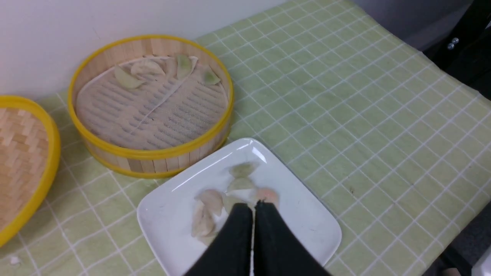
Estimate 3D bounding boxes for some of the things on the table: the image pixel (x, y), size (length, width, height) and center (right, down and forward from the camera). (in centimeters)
round bamboo steamer basket: [168, 161], [25.7, 25.6, 6.7], [-14.9, -5.8, 58.7] cm

